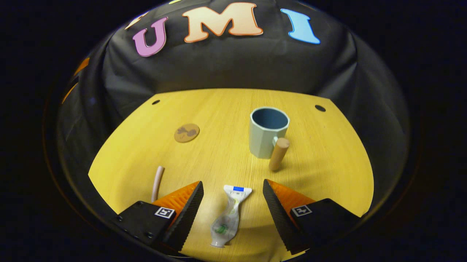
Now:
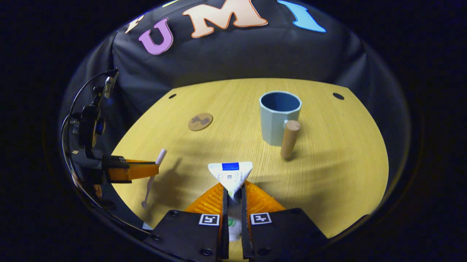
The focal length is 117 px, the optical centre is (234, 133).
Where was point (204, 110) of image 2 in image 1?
[189, 121]
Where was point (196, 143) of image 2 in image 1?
[184, 155]
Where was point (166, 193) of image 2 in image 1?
hidden
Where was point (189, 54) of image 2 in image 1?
[177, 59]
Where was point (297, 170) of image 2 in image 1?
[284, 180]
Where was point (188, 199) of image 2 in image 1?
hidden
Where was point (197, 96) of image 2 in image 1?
[181, 105]
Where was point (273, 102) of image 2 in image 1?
[263, 118]
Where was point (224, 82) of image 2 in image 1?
[209, 91]
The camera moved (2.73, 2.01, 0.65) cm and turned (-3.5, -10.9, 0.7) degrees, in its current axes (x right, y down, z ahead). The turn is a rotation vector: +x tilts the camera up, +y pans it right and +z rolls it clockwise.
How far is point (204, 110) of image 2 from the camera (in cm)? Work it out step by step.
In image 1: (189, 121)
Lens distortion: small
Without the rotation = (189, 121) rotated by (3.5, 10.9, -0.7) degrees = (213, 115)
Disparity in x = 213 − 204 = 9 px, too small to triangulate
Estimated depth ≈ 42.0 cm
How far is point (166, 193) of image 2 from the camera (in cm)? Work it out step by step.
In image 1: hidden, so can't triangulate
Estimated depth ≈ 21.2 cm
